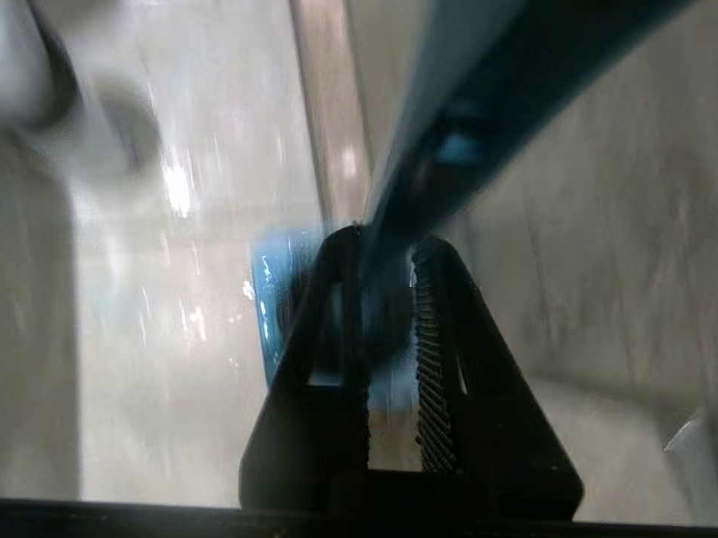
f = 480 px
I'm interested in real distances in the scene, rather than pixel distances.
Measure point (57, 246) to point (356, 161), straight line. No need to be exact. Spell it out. two hundred fifty-two millimetres
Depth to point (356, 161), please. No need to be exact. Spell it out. four hundred fourteen millimetres
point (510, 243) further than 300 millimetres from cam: yep
